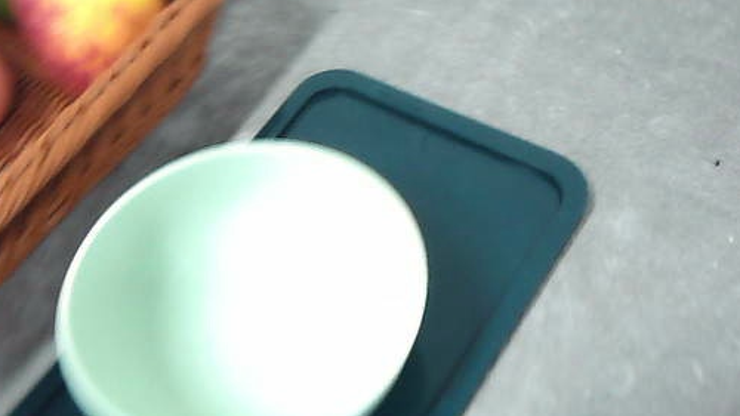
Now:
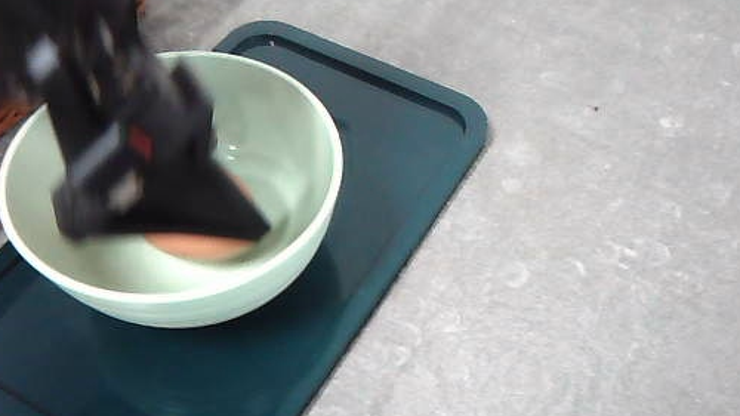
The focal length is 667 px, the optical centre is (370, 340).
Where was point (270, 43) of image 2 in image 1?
[341, 95]
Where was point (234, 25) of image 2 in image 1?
[302, 75]
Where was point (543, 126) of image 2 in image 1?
[654, 187]
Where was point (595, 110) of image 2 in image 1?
[716, 165]
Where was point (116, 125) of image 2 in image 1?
moved
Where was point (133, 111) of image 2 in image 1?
moved
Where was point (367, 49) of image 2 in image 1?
[449, 97]
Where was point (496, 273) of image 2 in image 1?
[597, 376]
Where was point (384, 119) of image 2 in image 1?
[467, 185]
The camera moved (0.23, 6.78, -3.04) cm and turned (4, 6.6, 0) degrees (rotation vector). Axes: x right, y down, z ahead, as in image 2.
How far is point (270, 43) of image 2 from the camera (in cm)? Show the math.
In image 1: (341, 95)
Lens distortion: small
With the camera's turn undone = (341, 95) rotated by (-4, -6.6, 0) degrees = (265, 144)
Shift in y = 144 - 43 = 101 px
Pixels from centre = 144 - 340 = -196 px
Depth = (focal length * move down - pixels from centre * move ahead) / shift = (667 * 6.78 - (-196) * (-3.04)) / 101 = (4522.26 - 595.84) / 101 = 3926.42 / 101 = 38.9 cm
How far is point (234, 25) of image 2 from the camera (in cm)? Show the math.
In image 1: (302, 75)
Lens distortion: small
With the camera's turn undone = (302, 75) rotated by (-4, -6.6, 0) degrees = (226, 123)
Shift in y = 123 - 25 = 98 px
Pixels from centre = 123 - 340 = -217 px
Depth = (focal length * move down - pixels from centre * move ahead) / shift = (667 * 6.78 - (-217) * (-3.04)) / 98 = (4522.26 - 659.68) / 98 = 3862.58 / 98 = 39.4 cm
